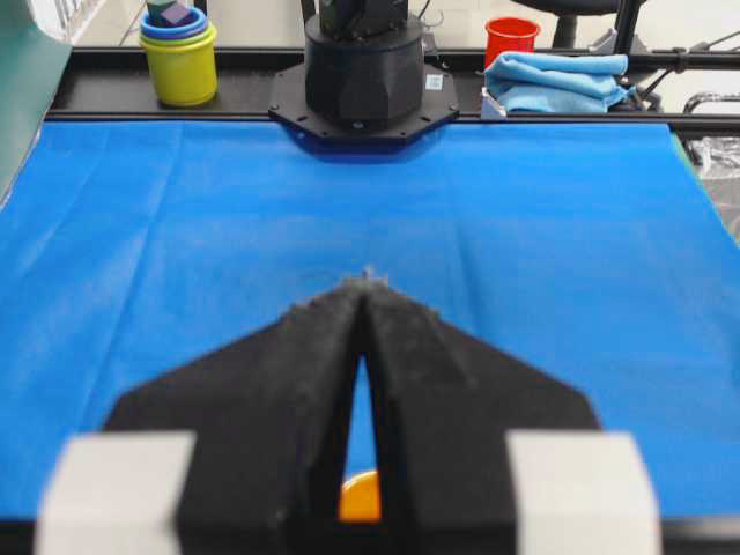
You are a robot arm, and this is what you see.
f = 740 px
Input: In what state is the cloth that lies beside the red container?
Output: Folded
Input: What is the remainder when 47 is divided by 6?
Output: The remainder is 5.
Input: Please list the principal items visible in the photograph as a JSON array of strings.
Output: ["black gripper with white tips", "blue sheet", "orange object", "stacked yellow and blue containers", "black robot base", "red container", "light blue towel"]
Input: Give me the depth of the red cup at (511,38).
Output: Approximately 35.6 inches.
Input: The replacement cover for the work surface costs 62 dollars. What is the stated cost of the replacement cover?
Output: 62 dollars
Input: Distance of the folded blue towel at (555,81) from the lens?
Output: Approximately 33.7 inches.
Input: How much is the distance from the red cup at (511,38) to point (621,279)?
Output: Approximately 16.6 inches.
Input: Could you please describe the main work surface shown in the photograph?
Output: The work surface is covered by a smooth blue sheet and bordered by a black frame.
